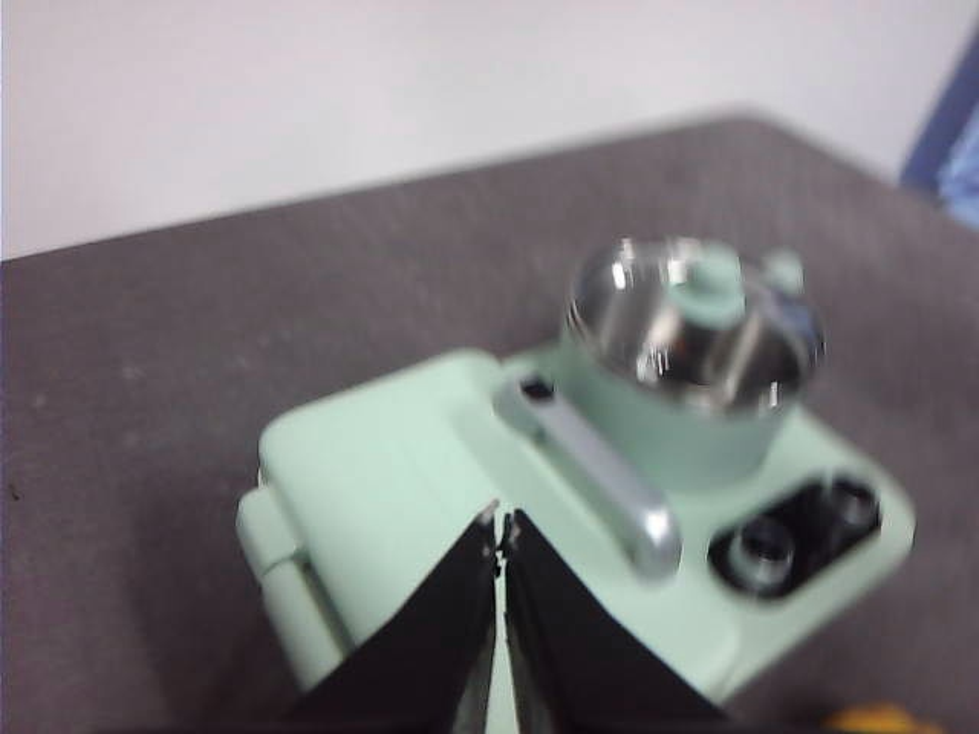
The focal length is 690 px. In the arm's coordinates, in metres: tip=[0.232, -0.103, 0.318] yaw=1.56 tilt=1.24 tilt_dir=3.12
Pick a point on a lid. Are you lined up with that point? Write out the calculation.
Lid: at (698, 309)
Going straight down, the gripper lands at: (506, 535)
Offset right in the image ~ 0.122 m
Offset up in the image ~ 0.270 m
Image right, in the arm's axes = (cos(yaw), sin(yaw)) = (cos(1.56), sin(1.56)) = (0.011, 1.000)
Image up, in the arm's axes = (-sin(yaw), cos(yaw)) = (-1.000, 0.011)
Move = offset right * image right + offset up * image up = 0.122 * (0.011, 1.000) + 0.270 * (-1.000, 0.011) = (-0.269, 0.125) m
Target = tip + move = (0.232, -0.103) + (-0.269, 0.125) = (-0.037, 0.022) m
Length of the move = sqrt((-0.269)**2 + 0.125**2) = 0.297 m
Lined up (within 0.02 m)? 0.297 >= 0.02, so no
